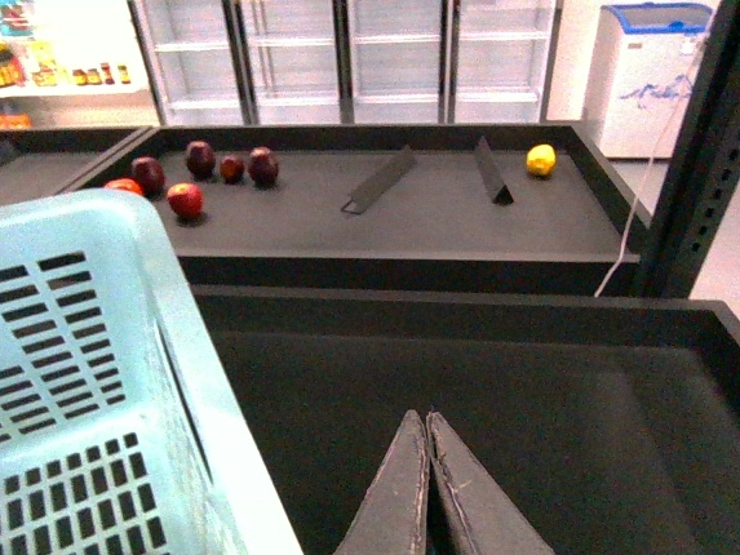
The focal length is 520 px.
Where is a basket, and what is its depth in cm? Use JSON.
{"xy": [58, 389], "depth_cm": 36.8}
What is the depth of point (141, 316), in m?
0.345
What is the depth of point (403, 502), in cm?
7.3
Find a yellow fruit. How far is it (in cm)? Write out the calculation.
Location: (543, 158)
Endpoints: (541, 143), (541, 178)
Size in pixels = 178 - 143 = 35 px
True size ≈ 8.8 cm
Distance from the camera = focal length * true size / size in pixels = 520 * 8.8 / 35 = 130.7 cm
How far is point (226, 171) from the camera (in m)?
1.285
